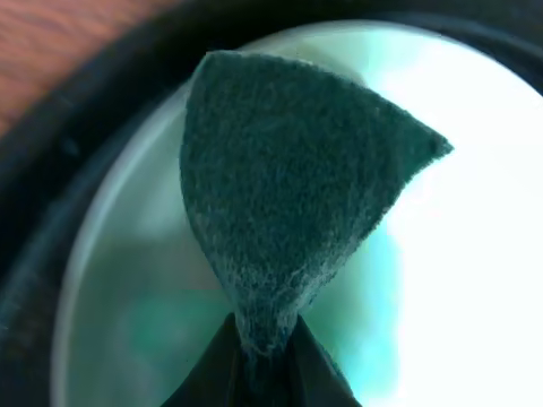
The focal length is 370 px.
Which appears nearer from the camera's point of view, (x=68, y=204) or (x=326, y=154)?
(x=326, y=154)

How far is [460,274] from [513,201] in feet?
0.109

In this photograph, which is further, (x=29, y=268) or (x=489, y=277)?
(x=489, y=277)

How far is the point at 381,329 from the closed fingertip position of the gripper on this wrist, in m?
0.057

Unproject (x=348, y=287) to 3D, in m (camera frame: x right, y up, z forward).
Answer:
(0.027, -0.030, 0.130)

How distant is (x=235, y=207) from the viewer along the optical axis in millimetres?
87

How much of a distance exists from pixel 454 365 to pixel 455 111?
9.1cm

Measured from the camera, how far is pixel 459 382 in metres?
0.132

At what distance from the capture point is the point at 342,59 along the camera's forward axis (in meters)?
0.131

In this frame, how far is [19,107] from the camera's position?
0.344ft

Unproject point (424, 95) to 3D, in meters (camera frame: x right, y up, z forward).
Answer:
(0.055, 0.039, 0.132)

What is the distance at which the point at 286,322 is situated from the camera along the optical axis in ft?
0.262

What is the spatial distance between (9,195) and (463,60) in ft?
0.493

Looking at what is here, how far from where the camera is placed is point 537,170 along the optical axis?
13.3cm

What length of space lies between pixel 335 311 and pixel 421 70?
90mm

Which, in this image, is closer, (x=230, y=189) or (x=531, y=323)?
(x=230, y=189)

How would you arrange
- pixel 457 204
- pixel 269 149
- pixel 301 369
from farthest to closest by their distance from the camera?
1. pixel 457 204
2. pixel 269 149
3. pixel 301 369

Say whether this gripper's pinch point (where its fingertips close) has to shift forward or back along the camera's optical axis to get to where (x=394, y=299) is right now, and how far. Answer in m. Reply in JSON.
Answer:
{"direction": "forward", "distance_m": 0.037}

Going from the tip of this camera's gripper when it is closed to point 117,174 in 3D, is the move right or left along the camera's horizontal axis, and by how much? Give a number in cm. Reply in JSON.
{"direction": "left", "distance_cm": 4.7}

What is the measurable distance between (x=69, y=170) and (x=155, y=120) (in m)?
0.031

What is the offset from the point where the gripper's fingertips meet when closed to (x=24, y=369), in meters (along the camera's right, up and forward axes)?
(-0.067, -0.013, 0.006)

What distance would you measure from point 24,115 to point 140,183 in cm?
3.8

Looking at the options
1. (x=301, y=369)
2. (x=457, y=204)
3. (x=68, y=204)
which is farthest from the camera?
(x=457, y=204)

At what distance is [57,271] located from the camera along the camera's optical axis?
0.109 meters

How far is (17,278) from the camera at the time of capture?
103 mm

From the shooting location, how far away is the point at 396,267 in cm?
13.3

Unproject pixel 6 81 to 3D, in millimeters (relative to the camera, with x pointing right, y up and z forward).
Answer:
(-78, 36, 105)
